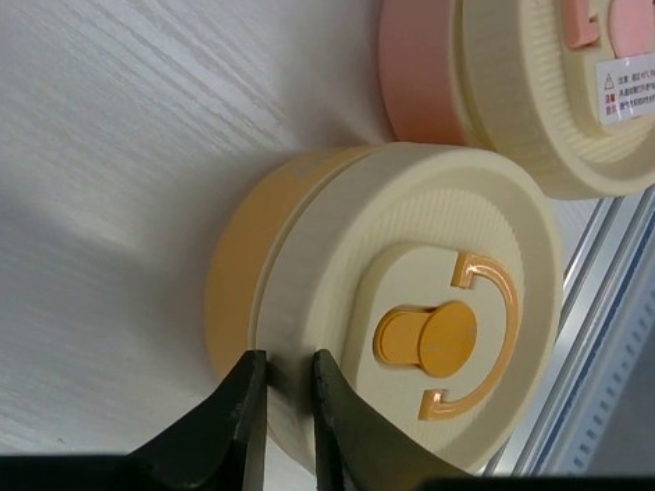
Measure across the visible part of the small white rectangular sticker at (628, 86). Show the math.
Real span ≈ 2.0 cm
Edges: (624, 59), (634, 116)
Span in the image = √((634 - 624)² + (116 - 59)²) = 58 px
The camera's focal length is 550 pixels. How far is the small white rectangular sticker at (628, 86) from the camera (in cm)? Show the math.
Depth = focal length × real span / span in the image = 550 × 2.0 / 58 = 19.0 cm
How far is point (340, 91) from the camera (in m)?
0.202
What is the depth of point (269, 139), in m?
0.189
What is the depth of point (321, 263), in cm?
13.7
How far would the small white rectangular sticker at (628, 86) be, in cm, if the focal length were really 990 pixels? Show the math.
Depth = focal length × real span / span in the image = 990 × 2.0 / 58 = 34.1 cm
